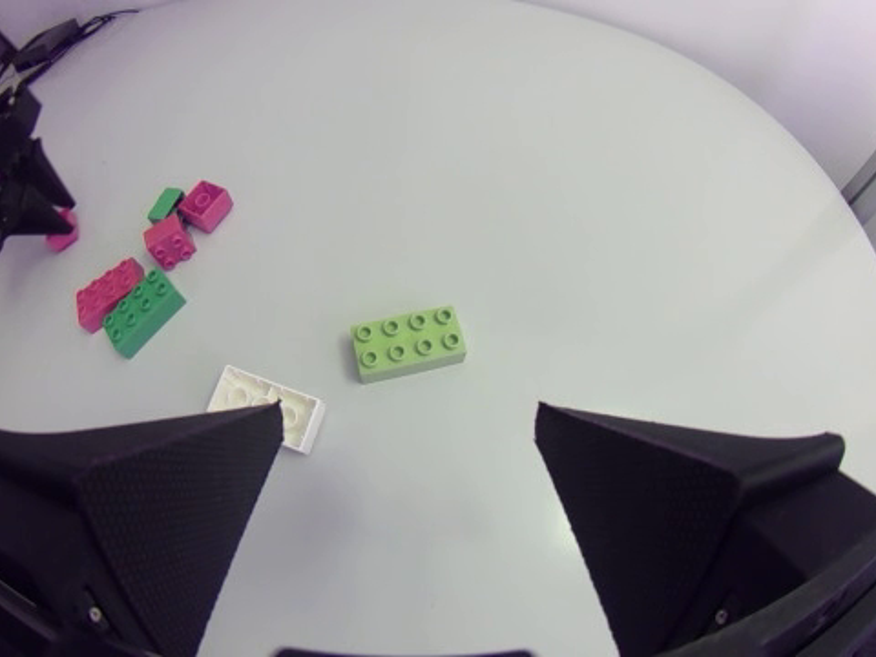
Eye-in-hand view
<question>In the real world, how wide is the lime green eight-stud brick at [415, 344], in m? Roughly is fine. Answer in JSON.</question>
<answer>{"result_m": 0.03}</answer>
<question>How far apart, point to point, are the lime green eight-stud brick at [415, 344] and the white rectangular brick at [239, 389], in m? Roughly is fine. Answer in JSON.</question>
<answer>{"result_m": 0.11}</answer>
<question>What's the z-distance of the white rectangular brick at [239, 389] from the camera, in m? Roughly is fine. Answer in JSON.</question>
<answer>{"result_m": 0.22}</answer>
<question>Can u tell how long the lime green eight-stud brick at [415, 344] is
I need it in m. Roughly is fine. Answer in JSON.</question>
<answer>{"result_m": 0.06}</answer>
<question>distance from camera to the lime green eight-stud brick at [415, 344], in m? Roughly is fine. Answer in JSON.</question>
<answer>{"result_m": 0.24}</answer>
